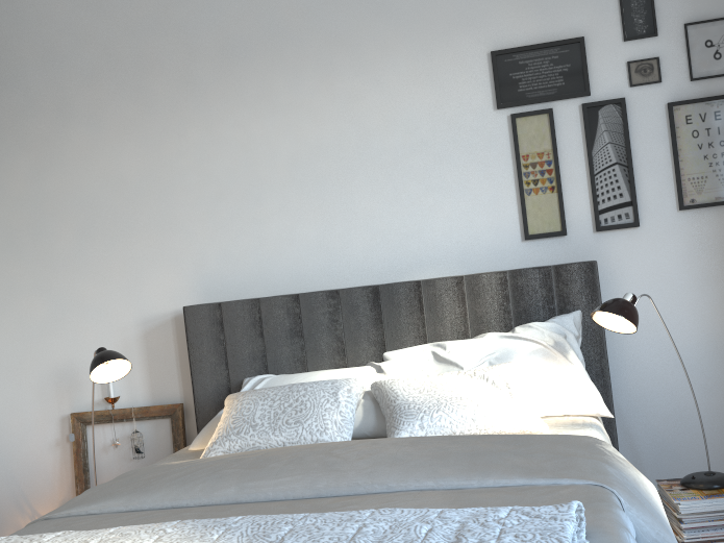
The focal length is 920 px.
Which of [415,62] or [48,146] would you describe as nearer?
[415,62]

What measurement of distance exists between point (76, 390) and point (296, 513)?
2.25m

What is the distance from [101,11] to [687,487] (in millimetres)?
3070

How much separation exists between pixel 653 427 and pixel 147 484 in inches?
78.7

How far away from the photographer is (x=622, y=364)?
3599 millimetres

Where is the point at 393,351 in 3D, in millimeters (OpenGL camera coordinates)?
(123, -315, -3629)

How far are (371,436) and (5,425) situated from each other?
1.97m

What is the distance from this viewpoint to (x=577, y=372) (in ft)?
10.6

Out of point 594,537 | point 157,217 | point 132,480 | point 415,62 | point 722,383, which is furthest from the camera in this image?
point 157,217

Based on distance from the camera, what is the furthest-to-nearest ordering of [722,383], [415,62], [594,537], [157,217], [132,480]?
[157,217] > [415,62] > [722,383] > [132,480] > [594,537]

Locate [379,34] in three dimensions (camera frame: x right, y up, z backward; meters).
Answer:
(0.07, 0.97, -3.78)

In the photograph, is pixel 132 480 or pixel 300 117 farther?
pixel 300 117

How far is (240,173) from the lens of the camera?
12.9ft

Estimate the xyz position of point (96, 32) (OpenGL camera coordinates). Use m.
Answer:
(-1.16, 1.04, -4.06)

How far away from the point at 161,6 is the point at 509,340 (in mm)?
2069

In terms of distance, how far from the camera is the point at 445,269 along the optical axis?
147 inches

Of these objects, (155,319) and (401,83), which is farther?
(155,319)

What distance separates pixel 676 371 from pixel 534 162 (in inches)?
38.6

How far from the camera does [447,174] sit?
3.73 metres

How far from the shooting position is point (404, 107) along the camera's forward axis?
12.3 ft

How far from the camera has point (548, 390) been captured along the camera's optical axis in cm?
318

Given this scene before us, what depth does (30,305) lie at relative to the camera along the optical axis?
4171 millimetres

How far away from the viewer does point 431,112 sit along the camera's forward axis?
12.3ft
